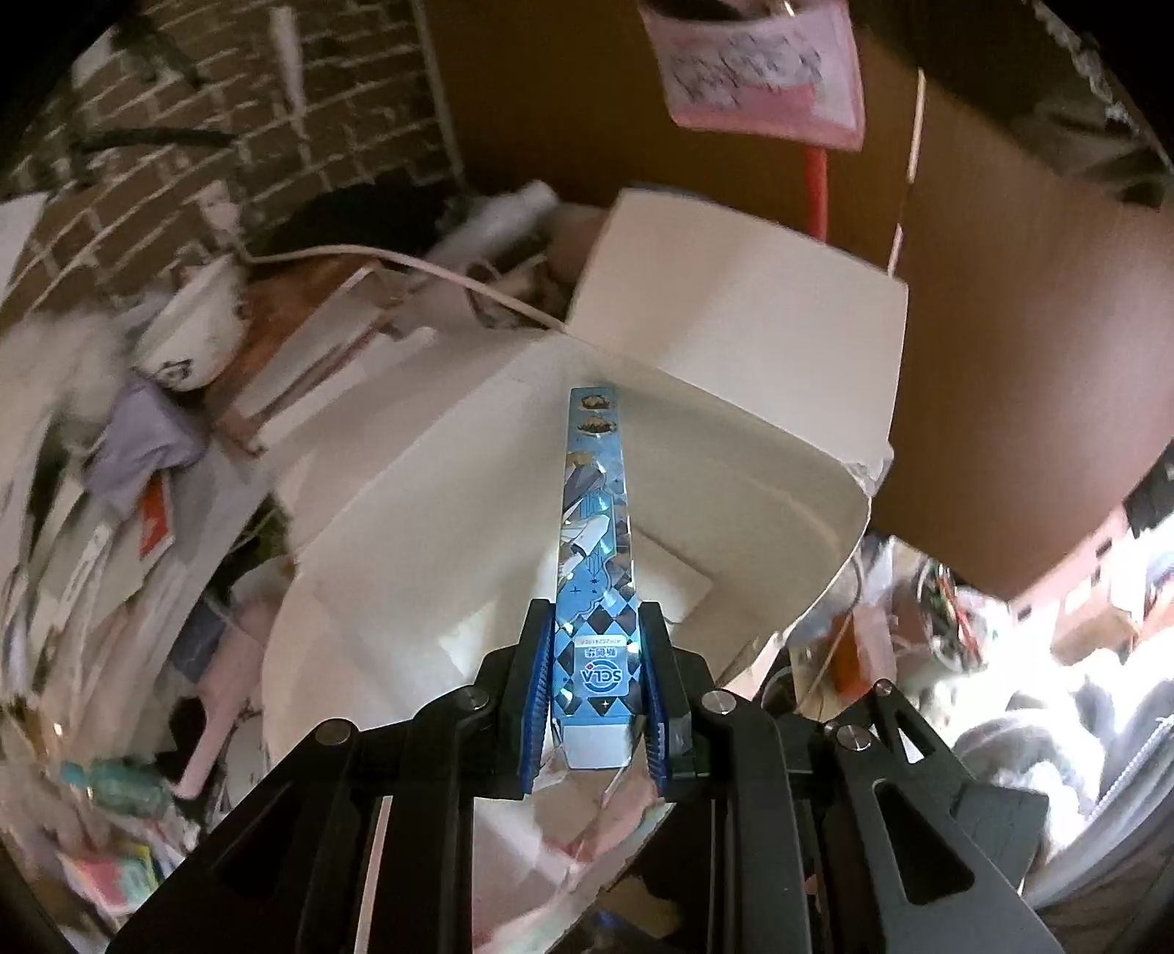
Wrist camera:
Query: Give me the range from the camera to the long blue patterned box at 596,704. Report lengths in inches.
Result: 4
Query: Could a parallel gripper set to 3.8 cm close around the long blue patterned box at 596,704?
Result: yes
